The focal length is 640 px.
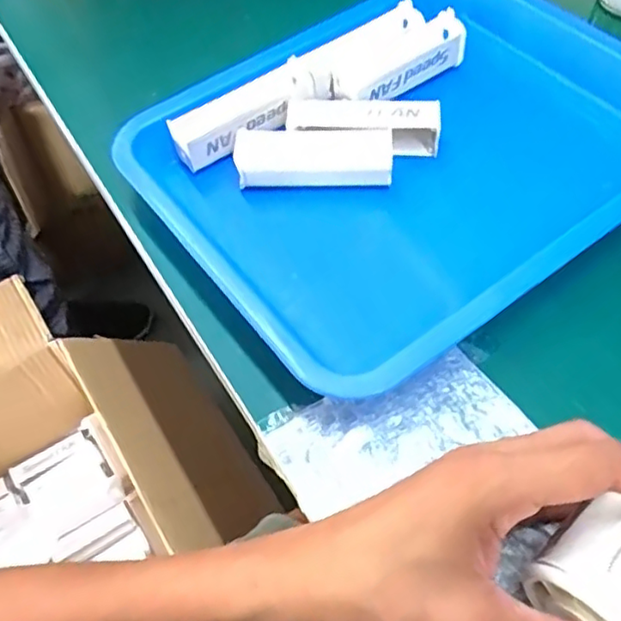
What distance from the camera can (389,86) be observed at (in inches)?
18.10

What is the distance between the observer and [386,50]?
1.559 feet

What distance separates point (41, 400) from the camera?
2.612 feet

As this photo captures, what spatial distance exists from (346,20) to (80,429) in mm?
638

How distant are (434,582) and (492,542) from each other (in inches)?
1.05

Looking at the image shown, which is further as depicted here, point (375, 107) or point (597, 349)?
point (375, 107)

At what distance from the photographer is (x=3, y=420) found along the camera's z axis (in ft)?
2.61

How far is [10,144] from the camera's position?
3.296 feet

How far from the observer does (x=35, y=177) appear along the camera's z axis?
1.06 metres

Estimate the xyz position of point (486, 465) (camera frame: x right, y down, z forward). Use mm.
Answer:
(68, 60, 245)

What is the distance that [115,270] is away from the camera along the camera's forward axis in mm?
1241

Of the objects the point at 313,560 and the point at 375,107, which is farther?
the point at 375,107

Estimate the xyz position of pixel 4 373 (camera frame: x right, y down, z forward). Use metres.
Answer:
(-0.349, 0.072, 0.735)

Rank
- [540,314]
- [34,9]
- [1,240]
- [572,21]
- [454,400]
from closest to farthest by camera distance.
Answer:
1. [454,400]
2. [540,314]
3. [572,21]
4. [34,9]
5. [1,240]

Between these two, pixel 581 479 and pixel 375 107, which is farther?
pixel 375 107

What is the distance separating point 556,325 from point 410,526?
19.7cm

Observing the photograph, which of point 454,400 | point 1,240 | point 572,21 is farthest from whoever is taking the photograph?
point 1,240

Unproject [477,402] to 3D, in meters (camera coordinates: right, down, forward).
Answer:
(0.088, 0.048, 0.335)

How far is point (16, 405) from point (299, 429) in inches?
22.64

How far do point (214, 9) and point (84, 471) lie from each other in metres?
0.60

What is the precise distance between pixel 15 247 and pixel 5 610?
91.2cm

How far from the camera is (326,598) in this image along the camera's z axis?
240 millimetres

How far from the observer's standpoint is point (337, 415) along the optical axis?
333 mm
